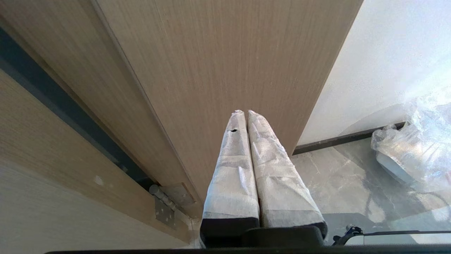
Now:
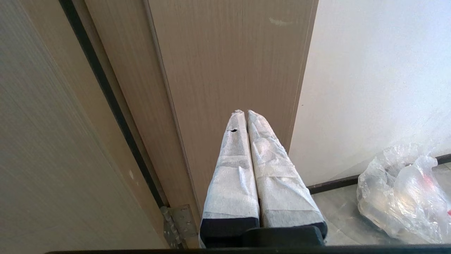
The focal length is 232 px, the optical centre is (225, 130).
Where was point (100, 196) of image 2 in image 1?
[61, 215]
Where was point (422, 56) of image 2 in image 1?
out of view
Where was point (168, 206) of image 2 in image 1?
[159, 185]
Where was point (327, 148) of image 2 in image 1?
[338, 103]
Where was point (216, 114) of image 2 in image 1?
[209, 99]
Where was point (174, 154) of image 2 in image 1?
[156, 141]
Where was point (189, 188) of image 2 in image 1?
[181, 169]
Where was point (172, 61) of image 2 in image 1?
[124, 27]
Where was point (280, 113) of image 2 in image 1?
[300, 91]
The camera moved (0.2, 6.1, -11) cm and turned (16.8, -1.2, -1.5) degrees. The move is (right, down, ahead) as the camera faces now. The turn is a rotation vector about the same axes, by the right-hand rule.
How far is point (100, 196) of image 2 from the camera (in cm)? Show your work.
In image 1: (61, 215)
Lens distortion: small
With the camera's turn undone = (61, 215) rotated by (-16.8, 1.2, 1.5) degrees = (38, 297)
Disparity in y = 297 − 196 = 101 px
Pixels from centre = 297 − 130 = 167 px
Depth = (focal length × move down − pixels from centre × move ahead) / disparity = (232 × 6.1 − 167 × (-11)) / 101 = (1415.2 − (-1837)) / 101 = 3252.2 / 101 = 32.2 cm
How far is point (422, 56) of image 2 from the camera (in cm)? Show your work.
In image 1: out of view, so can't triangulate
Estimated depth ≈ 56.5 cm
